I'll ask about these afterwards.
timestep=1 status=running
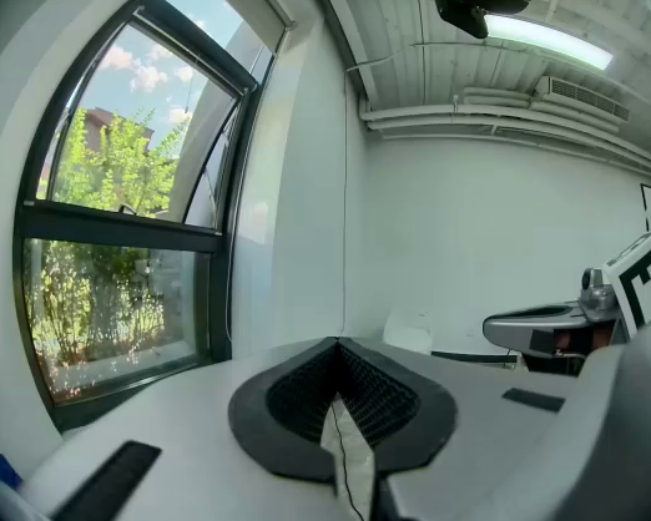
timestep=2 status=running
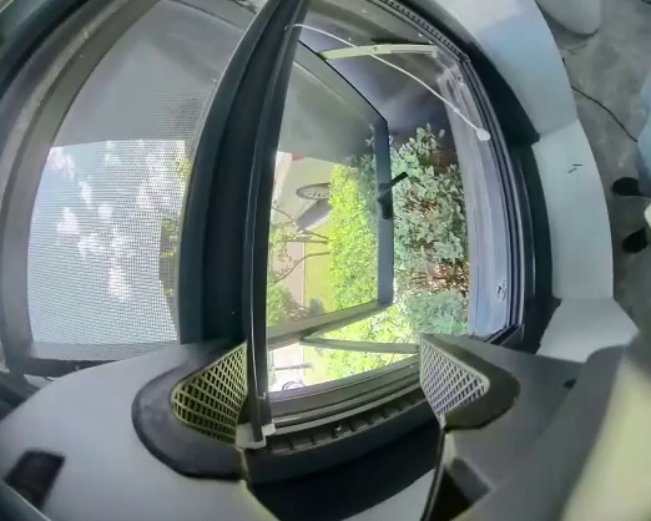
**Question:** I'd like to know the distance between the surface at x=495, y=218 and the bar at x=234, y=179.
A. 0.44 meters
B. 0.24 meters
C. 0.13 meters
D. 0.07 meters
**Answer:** A

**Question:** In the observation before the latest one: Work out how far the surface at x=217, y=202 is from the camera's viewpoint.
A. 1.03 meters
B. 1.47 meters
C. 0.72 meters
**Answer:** C

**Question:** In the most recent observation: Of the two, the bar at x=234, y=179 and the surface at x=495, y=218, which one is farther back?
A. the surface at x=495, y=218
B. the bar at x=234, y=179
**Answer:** A

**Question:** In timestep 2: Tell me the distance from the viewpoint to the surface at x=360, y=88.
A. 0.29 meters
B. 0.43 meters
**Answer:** B

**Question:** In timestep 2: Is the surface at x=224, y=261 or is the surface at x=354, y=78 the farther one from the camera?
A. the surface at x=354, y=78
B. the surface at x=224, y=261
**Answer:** A

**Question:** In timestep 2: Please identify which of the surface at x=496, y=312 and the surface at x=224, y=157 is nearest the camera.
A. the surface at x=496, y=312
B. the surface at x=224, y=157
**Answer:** B

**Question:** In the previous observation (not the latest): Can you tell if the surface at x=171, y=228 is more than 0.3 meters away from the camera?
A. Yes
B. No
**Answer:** A

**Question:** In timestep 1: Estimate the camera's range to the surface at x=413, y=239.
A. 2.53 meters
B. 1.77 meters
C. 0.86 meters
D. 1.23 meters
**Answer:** B

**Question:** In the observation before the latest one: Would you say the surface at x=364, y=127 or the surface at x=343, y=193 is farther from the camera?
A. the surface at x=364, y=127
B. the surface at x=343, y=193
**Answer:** A

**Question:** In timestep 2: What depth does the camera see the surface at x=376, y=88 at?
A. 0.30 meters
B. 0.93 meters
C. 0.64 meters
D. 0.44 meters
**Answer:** D

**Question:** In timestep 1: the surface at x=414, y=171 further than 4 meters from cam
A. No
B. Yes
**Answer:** A

